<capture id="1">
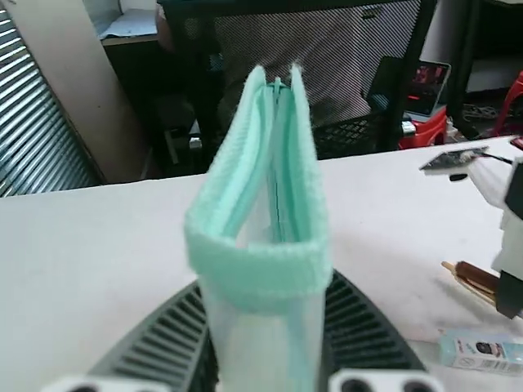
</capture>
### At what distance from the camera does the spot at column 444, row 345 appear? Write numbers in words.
Twenty-eight centimetres

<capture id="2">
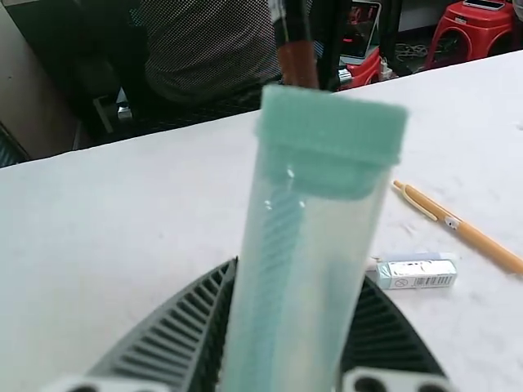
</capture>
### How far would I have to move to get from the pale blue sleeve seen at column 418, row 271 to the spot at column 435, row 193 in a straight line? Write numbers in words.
Nine centimetres

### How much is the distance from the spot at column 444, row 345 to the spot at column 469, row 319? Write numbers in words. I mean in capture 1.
Four centimetres

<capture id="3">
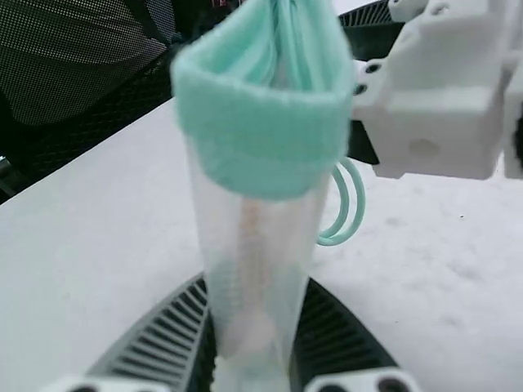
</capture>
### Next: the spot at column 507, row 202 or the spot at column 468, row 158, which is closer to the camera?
The spot at column 468, row 158

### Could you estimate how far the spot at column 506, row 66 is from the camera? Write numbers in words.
Ten centimetres

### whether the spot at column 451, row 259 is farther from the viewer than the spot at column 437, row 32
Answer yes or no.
Yes

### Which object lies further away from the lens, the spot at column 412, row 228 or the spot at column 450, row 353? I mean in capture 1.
The spot at column 412, row 228

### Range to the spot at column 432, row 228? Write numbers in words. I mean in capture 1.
Thirty-seven centimetres

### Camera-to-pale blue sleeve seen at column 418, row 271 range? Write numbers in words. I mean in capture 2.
Twenty-eight centimetres

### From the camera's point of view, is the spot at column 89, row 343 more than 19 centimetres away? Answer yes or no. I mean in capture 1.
Yes

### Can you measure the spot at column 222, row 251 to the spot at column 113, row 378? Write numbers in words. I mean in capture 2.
Twenty-one centimetres

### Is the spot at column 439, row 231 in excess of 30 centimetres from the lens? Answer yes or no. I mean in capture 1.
Yes

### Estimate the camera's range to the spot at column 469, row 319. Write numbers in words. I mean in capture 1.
Thirty centimetres

